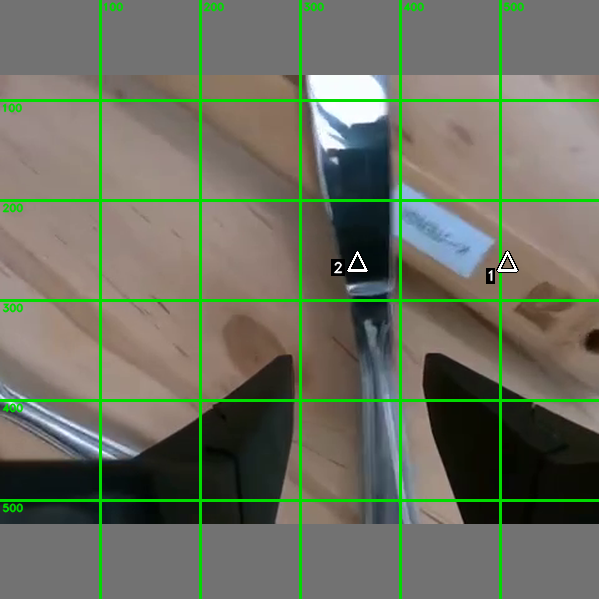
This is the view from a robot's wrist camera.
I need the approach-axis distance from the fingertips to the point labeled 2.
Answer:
Around 0.7 cm
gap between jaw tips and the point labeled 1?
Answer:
Around 4.7 cm
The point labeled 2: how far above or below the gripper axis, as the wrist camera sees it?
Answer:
2.8 cm up
